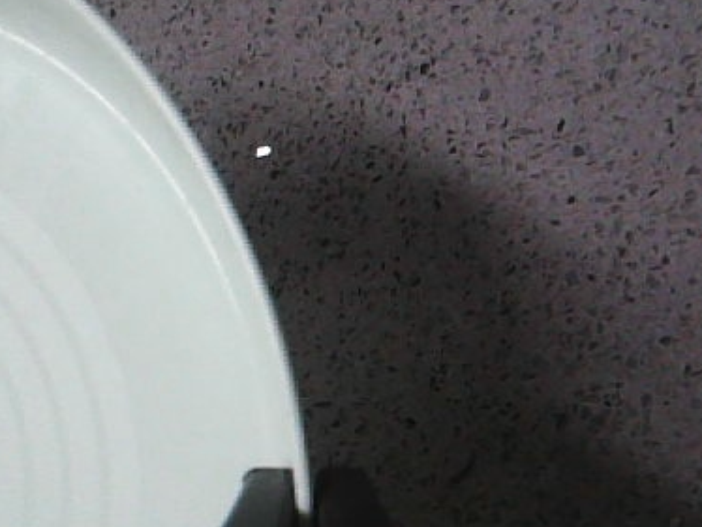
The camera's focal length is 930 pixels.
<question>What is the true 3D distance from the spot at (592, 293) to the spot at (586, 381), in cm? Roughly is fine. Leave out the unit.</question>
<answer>2</answer>
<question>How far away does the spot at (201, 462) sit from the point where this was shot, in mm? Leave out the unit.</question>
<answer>130</answer>
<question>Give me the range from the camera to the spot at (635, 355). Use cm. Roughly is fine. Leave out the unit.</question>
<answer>20</answer>
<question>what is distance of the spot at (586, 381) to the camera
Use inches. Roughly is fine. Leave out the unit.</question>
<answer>8</answer>
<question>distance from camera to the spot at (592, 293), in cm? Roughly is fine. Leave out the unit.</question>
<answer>21</answer>
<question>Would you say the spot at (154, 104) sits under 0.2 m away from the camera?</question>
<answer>Yes</answer>
